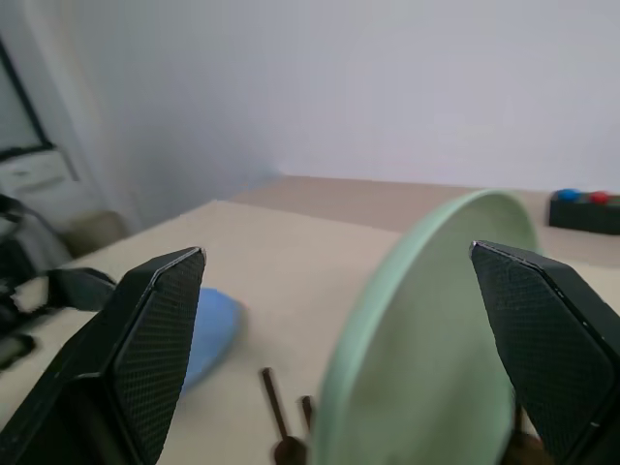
camera depth of the spot at pixel (149, 424) (centimetres): 6.6
camera depth of the spot at pixel (586, 406) (centimetres): 6.2
camera depth of the spot at pixel (142, 378) (centimetres): 6.4
camera depth of the spot at pixel (498, 287) (centimetres): 8.9
camera depth of the spot at pixel (477, 421) (centimetres): 18.8
camera depth of the spot at pixel (360, 363) (centimetres): 10.0
